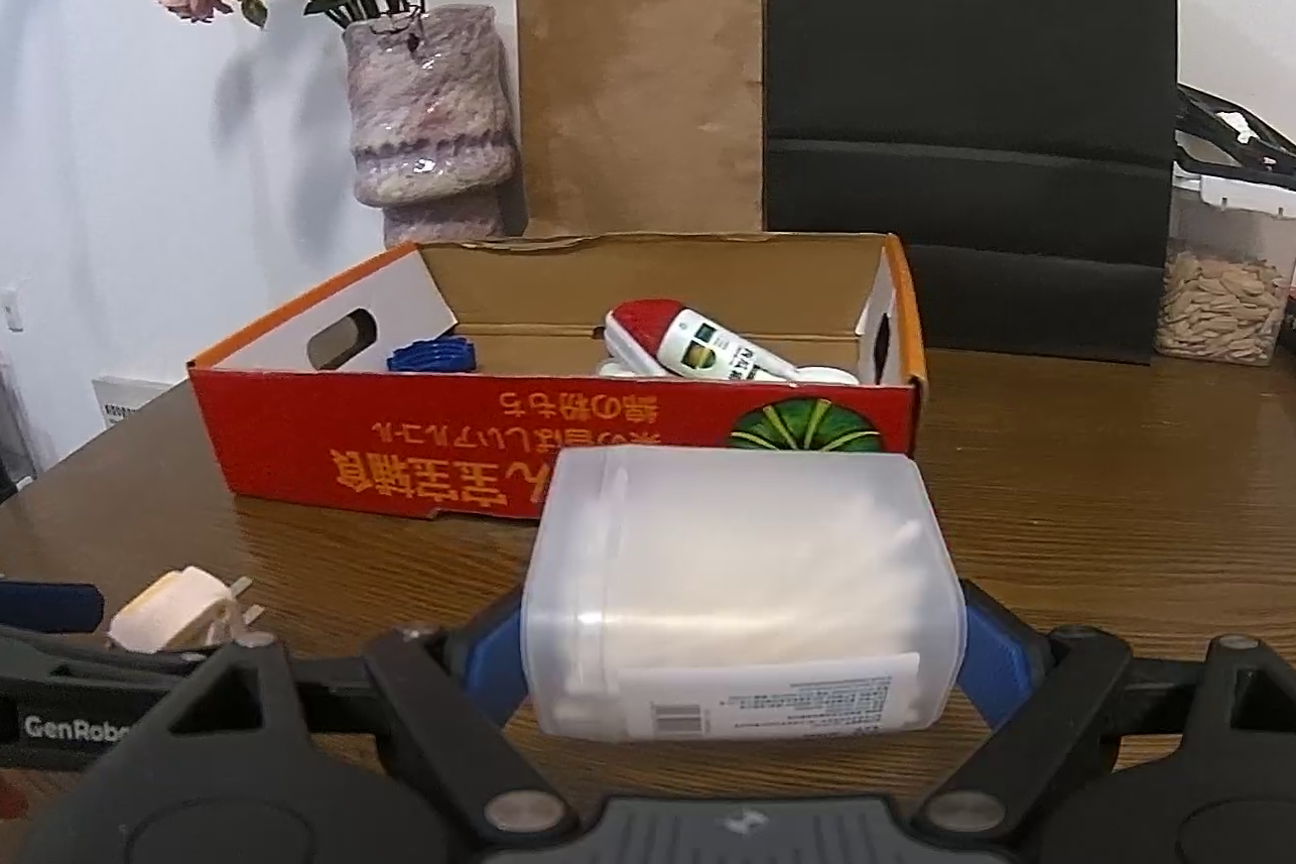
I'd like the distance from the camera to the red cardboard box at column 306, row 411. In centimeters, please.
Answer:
Maybe 27.5 centimeters.
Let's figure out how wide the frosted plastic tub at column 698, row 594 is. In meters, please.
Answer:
Best guess: 0.075 meters.
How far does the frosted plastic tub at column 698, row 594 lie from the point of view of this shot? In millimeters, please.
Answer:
I'd say 121 millimeters.
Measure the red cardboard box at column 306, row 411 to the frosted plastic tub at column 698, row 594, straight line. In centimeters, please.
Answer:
My estimate is 23.7 centimeters.
